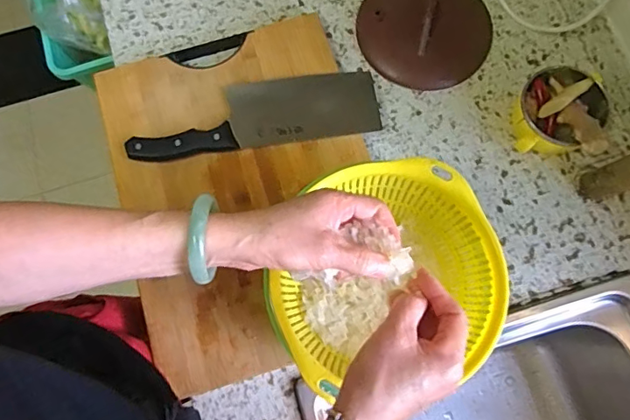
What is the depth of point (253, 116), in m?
0.595
